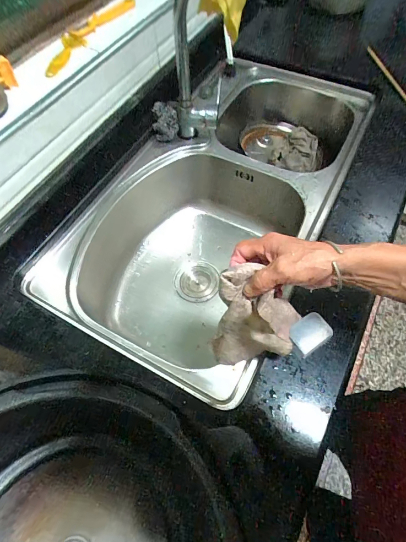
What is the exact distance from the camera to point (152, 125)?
2.322ft

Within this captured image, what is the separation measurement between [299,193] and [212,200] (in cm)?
24.1

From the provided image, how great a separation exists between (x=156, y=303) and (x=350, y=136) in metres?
0.603

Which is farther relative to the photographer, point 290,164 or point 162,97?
point 290,164

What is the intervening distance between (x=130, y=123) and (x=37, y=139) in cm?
20.5

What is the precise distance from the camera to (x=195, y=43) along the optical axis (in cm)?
73.3

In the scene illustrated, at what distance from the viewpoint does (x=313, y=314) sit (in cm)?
48.7

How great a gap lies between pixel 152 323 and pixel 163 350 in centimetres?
6.8

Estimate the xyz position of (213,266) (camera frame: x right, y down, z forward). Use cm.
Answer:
(2.6, -1.0, 79.4)

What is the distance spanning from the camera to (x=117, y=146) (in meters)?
0.693

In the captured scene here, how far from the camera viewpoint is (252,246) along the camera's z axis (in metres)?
0.400

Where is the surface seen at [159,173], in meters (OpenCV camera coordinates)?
(-0.104, -0.233, 0.763)

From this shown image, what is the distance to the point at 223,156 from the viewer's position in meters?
0.727

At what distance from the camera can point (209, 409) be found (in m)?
0.441

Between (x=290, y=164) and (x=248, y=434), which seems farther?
(x=290, y=164)

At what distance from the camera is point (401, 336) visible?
1254 millimetres

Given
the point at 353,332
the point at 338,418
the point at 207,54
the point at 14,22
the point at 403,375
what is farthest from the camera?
the point at 403,375

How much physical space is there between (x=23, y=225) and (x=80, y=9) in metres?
0.425

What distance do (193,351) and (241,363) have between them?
228 mm

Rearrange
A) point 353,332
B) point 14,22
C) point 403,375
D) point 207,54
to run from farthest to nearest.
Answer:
1. point 403,375
2. point 207,54
3. point 14,22
4. point 353,332

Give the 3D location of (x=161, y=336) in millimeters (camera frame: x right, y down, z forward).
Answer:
(-94, 148, 714)

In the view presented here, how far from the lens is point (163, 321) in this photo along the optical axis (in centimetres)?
73.1

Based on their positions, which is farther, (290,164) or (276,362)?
(290,164)
